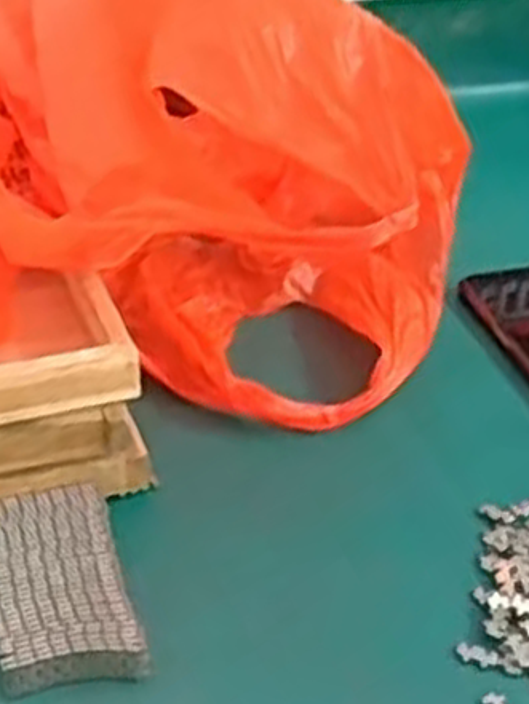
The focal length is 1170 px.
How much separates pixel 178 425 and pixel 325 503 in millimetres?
96

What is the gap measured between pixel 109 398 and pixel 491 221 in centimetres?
51.2

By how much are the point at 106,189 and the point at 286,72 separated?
0.351ft

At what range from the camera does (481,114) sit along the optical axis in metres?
1.048

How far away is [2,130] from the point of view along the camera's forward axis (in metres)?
0.676

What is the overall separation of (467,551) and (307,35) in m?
0.270

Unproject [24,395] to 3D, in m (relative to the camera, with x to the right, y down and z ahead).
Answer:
(-0.113, 0.021, 0.556)

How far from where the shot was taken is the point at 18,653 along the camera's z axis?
19.66 inches

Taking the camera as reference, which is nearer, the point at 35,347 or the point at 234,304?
the point at 35,347

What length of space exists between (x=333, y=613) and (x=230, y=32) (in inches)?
11.34

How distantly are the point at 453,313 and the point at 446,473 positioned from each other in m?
0.152

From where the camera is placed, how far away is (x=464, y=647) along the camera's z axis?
1.782 feet

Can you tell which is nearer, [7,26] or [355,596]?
[355,596]

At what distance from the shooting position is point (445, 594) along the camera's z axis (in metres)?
0.573

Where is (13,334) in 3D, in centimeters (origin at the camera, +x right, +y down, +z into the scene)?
(-12.9, -0.8, 60.6)

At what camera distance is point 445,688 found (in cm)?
52.8

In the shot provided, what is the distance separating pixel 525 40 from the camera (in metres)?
1.041

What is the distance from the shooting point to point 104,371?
567 mm

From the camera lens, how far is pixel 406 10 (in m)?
1.010

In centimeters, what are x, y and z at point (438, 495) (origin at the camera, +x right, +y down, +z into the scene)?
(9.4, 7.8, 62.8)
